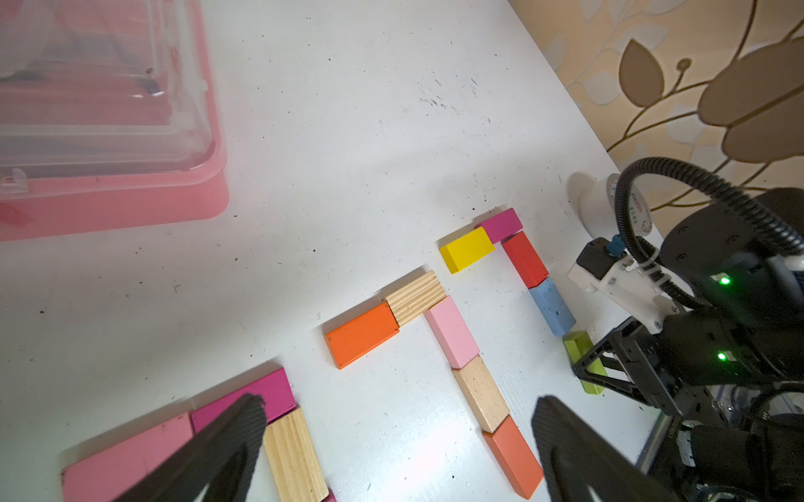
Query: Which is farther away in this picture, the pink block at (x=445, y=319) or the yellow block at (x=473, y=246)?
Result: yellow block
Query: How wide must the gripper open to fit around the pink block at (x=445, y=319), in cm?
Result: 3.1
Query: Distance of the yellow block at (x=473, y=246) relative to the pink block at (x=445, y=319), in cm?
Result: 8.8
